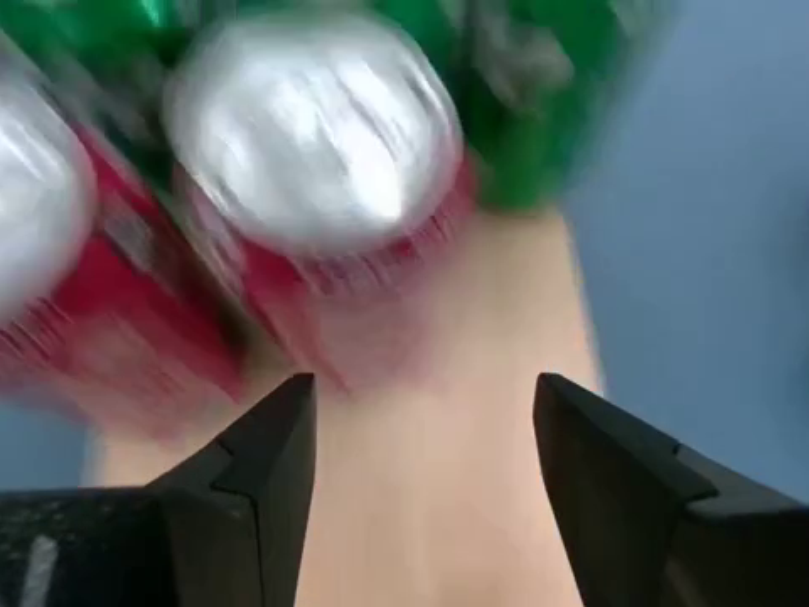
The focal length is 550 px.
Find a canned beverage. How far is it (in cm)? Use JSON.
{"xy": [12, 270], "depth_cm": 9.9}
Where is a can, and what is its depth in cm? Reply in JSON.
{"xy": [555, 48], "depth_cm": 14.6}
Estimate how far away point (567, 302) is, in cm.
22.6
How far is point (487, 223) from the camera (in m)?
0.24
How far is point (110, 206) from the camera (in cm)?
11.1
